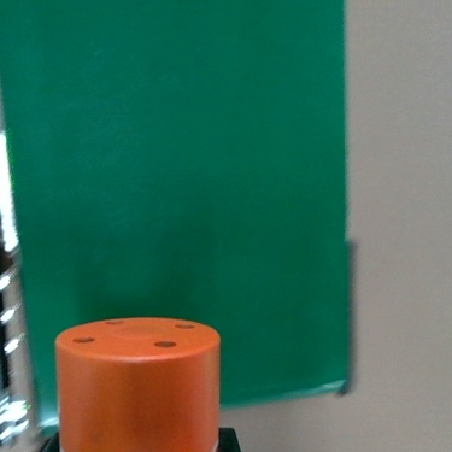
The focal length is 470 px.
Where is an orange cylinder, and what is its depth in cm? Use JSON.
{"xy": [138, 377], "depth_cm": 10.6}
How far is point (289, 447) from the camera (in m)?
0.31
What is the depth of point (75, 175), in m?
0.19
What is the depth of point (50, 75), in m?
0.18
